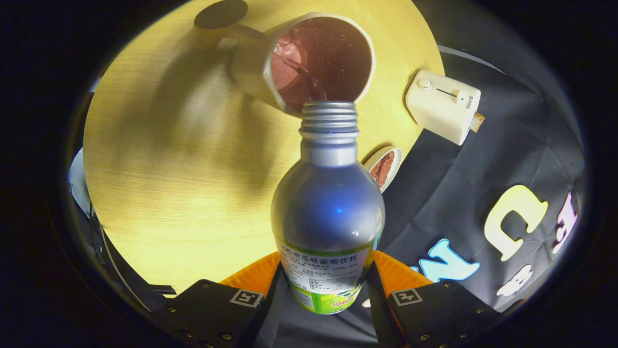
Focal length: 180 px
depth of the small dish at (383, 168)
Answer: roughly 453 mm
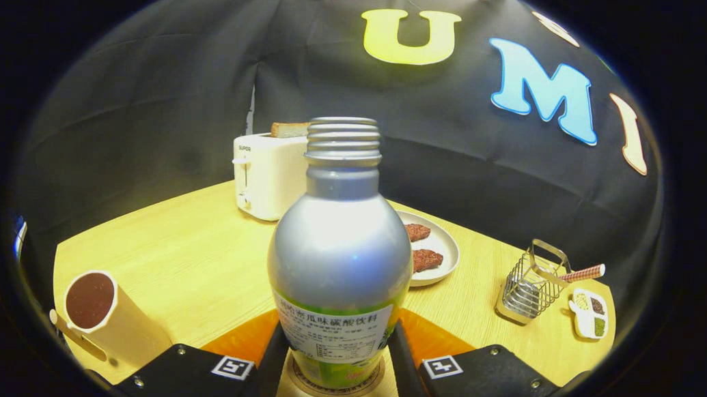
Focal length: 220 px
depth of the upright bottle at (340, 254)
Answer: roughly 71 mm
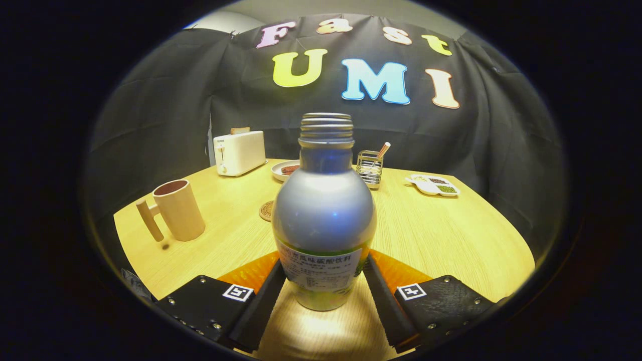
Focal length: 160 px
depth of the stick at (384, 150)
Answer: roughly 352 mm
